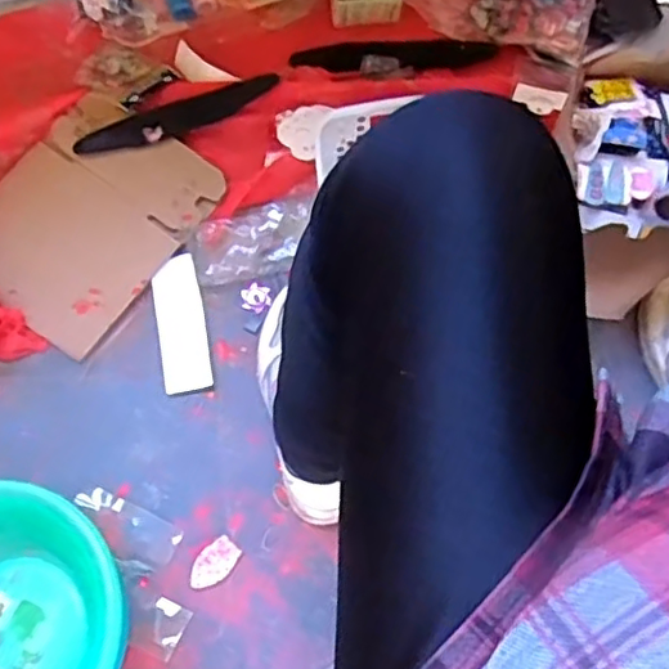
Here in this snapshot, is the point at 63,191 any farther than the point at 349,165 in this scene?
Yes

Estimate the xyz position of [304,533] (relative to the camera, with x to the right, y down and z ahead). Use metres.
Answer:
(-0.030, 0.194, 0.739)

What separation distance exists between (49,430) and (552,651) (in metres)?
0.671

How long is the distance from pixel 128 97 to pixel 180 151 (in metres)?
0.087

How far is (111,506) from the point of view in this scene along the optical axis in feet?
2.461

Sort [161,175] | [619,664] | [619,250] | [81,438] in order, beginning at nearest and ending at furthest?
1. [619,664]
2. [619,250]
3. [81,438]
4. [161,175]

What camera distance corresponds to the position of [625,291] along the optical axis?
77.1 centimetres

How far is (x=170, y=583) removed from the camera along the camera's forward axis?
2.385 ft

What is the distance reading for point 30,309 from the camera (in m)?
0.800

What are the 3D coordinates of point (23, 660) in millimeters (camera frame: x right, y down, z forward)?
(-269, 283, 650)

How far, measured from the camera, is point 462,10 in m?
0.938

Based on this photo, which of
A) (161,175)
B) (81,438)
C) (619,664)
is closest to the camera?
(619,664)

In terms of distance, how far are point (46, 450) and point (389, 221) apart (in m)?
0.539

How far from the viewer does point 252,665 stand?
0.706 m

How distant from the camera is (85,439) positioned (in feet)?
2.528

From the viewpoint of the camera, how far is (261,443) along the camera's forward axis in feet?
2.557

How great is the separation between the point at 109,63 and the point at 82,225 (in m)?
0.210

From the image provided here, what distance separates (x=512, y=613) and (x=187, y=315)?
560 mm

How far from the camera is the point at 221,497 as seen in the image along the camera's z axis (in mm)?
764

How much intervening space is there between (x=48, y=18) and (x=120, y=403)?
1.662 feet

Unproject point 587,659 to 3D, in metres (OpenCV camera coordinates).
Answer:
(0.063, 0.081, 0.191)

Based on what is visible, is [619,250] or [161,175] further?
[161,175]

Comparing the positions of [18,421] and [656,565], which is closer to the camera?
[656,565]
